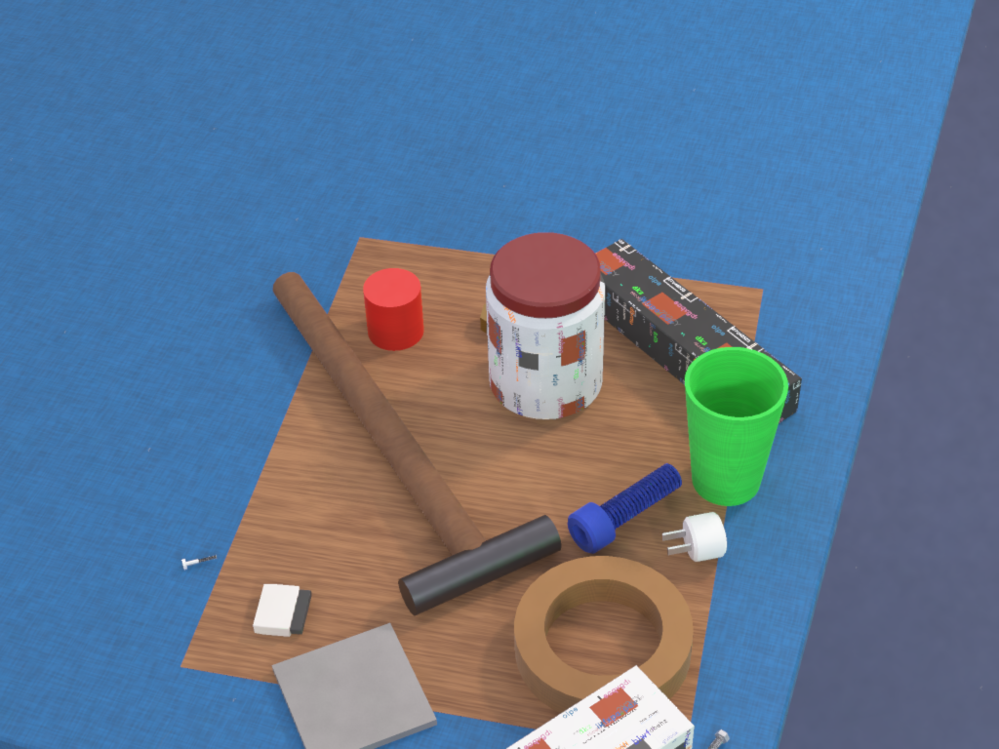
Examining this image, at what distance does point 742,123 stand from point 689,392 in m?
0.439

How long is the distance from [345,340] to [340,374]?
3.9 cm

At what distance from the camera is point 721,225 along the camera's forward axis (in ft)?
4.668

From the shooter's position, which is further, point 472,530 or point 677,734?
point 472,530

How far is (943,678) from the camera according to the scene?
1937mm

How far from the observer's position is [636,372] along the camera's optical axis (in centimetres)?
130.7

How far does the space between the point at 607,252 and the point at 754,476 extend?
0.800ft

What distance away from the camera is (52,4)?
1673 mm

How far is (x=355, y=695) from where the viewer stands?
1102 millimetres

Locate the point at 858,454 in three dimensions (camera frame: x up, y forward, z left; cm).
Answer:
(-10.1, 217.2, -44.8)

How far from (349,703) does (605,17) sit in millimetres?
790

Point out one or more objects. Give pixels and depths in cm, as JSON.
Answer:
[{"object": "plug", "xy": [699, 537], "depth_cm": 116.1}]

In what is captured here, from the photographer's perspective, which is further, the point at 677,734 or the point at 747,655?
the point at 747,655

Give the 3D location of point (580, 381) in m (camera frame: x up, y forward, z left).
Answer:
(-0.005, 1.251, -0.059)

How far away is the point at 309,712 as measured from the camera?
1.095 m

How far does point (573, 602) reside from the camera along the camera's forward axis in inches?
45.30

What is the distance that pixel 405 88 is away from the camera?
1.565 m

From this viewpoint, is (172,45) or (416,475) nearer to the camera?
(416,475)
